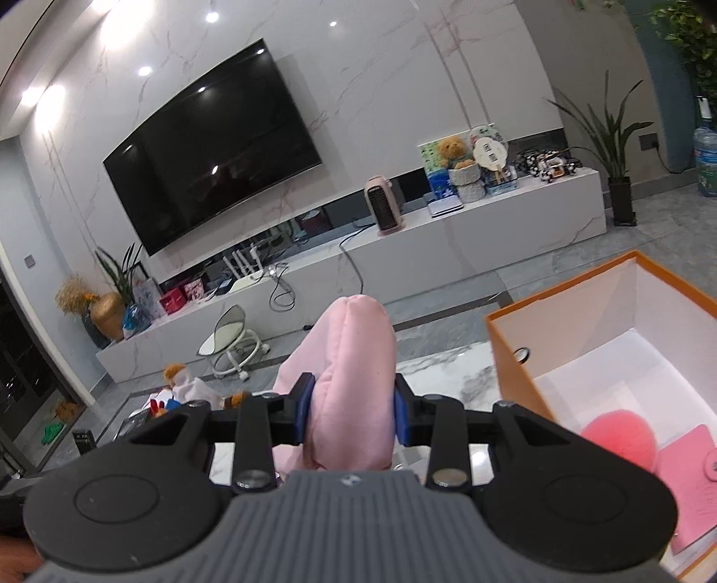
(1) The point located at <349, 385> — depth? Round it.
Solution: 11cm, roughly.
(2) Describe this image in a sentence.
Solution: A black gripper holds a soft, light-coloured item in a living room with marble-patterned walls, beside an open box with more soft things inside.
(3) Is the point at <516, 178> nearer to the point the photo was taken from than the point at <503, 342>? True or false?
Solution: False.
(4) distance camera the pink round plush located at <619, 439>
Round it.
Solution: 19cm from the camera.
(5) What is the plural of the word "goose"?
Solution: Geese
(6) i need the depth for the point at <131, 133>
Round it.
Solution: Approximately 141cm.
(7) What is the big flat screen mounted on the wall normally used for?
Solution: It is used for watching shows and films.
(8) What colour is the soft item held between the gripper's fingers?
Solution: Light pink
